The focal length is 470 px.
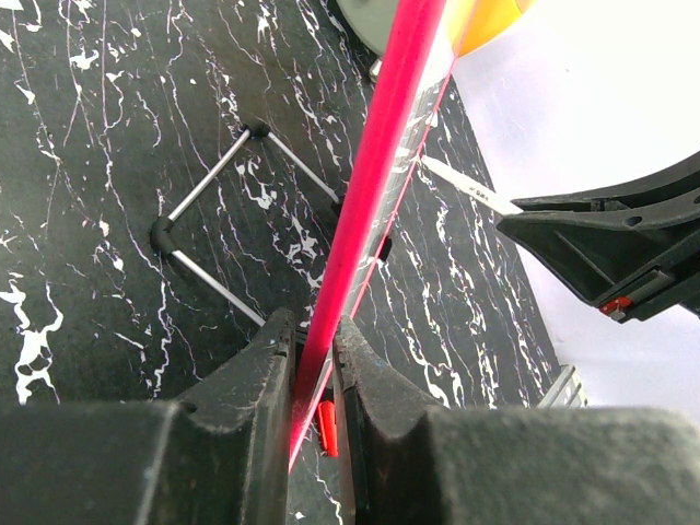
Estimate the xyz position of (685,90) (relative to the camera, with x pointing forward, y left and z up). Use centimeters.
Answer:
(65.7, -44.7, 23.0)

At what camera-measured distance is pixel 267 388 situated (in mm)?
85

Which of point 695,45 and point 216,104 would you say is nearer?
point 216,104

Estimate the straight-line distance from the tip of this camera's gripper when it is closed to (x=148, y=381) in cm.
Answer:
15.2

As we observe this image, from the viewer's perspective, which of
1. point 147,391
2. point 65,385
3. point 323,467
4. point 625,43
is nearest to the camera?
point 65,385

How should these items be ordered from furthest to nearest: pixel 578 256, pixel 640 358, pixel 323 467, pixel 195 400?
pixel 640 358, pixel 323 467, pixel 578 256, pixel 195 400

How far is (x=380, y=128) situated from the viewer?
81mm

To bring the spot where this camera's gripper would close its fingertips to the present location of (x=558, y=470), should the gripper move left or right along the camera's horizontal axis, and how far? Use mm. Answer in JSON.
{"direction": "right", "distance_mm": 26}

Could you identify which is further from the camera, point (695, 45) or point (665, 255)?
point (695, 45)

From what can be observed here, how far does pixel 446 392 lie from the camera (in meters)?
0.490

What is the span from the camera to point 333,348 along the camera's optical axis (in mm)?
121

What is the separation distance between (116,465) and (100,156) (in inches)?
11.17

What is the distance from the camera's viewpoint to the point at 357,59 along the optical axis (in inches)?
22.07

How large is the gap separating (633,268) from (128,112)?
0.328 m

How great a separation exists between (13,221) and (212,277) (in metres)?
0.118

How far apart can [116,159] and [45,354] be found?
12.4 centimetres

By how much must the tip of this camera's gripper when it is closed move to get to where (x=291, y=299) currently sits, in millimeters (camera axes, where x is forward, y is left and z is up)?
(210, 33, -9)

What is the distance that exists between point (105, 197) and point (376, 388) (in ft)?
0.791

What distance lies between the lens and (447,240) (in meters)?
0.600

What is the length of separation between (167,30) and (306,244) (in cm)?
19.3

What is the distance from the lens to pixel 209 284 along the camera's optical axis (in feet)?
0.996

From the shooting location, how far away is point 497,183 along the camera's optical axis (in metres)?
0.816

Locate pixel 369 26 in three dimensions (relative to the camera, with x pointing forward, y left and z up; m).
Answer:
(0.524, -0.021, 0.260)

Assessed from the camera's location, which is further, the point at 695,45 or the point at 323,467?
the point at 695,45

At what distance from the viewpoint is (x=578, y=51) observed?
2.368 feet

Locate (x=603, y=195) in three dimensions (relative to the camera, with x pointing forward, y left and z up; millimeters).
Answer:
(307, -159, 42)

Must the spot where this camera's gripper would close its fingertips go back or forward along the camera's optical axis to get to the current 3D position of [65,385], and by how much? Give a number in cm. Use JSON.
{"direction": "forward", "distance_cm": 7.2}
